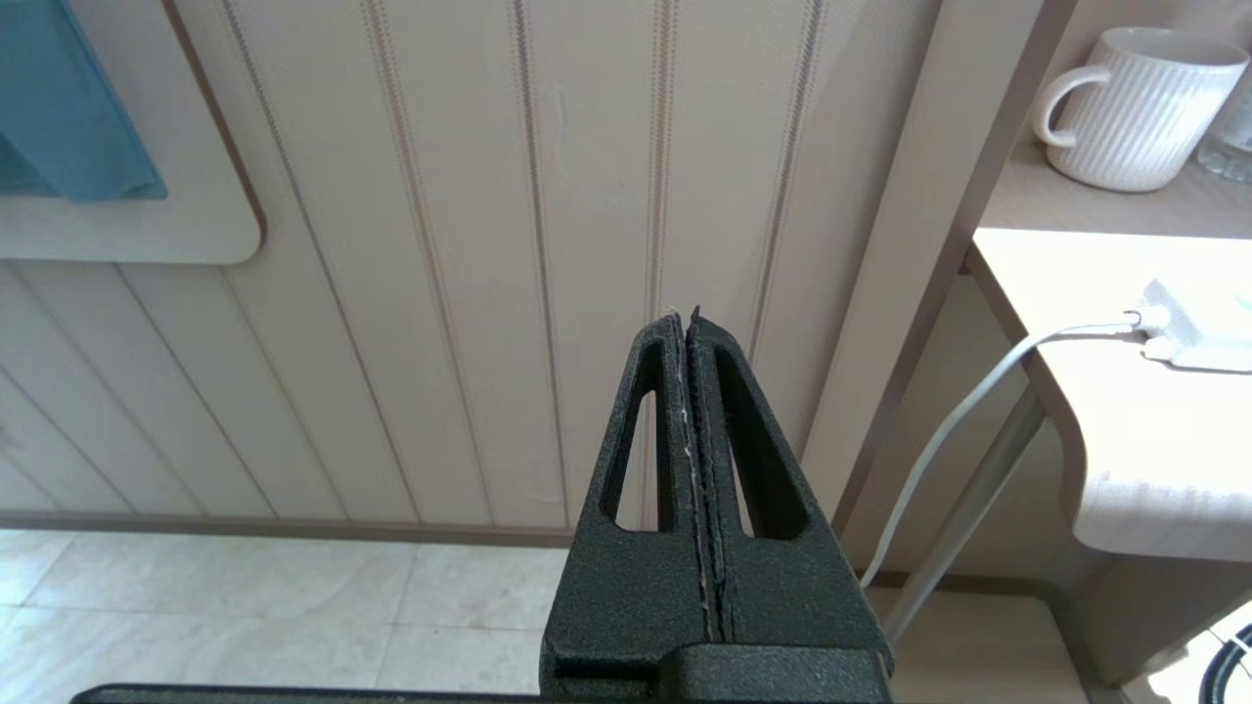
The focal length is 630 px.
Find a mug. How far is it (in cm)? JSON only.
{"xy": [1136, 104], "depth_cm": 42.7}
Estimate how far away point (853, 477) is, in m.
0.624
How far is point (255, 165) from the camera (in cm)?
57.5
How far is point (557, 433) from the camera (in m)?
0.815
